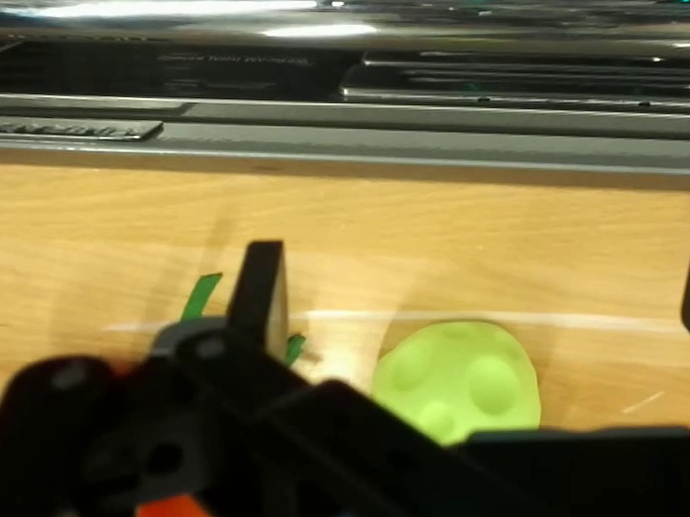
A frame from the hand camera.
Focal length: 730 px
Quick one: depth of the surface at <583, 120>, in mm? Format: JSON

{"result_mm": 284}

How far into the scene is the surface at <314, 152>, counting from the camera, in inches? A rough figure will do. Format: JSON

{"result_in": 11}

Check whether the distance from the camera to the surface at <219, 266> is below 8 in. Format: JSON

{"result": false}

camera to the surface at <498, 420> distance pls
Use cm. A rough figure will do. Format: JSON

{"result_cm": 28}

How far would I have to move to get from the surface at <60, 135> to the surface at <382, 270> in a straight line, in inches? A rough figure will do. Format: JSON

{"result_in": 6}

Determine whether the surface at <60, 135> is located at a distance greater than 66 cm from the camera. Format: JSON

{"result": false}

